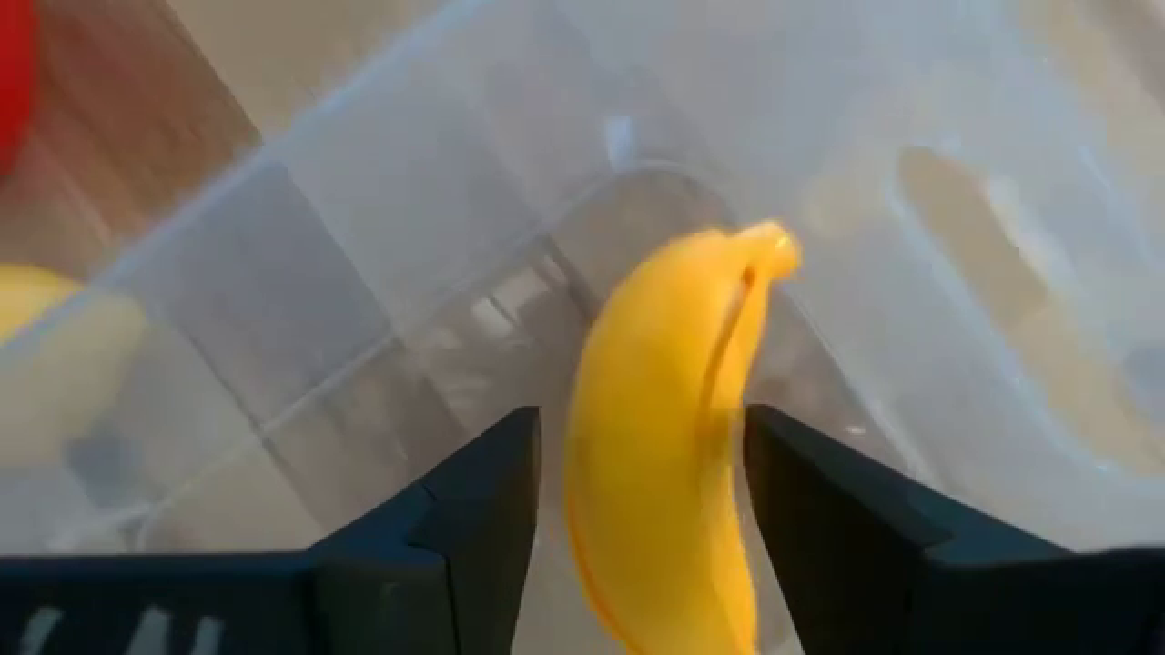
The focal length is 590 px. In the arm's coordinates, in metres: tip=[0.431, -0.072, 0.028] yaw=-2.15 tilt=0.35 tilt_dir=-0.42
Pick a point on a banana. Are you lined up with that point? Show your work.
Banana: at (665, 437)
Spot straight below the gripper: (646, 431)
Offset right in the image ≈ 0.004 m
Offset up in the image ≈ 0.000 m
Image right, in the arm's axes = (cos(yaw), sin(yaw)) = (cos(-2.15), sin(-2.15)) = (-0.547, -0.837)
Image up, in the arm's axes = (-sin(yaw), cos(yaw)) = (0.837, -0.547)
Move = offset right × image right + offset up × image up = 0.004 × (-0.547, -0.837) + 0.000 × (0.837, -0.547) = (-0.002, -0.003) m
New position = tip + move = (0.431, -0.072) + (-0.002, -0.003) = (0.429, -0.075) m
Distance to move = √((-0.002)² + (-0.003)²) = 0.004 m
Lined up (within 0.02 m)? 0.004 < 0.02, so yes
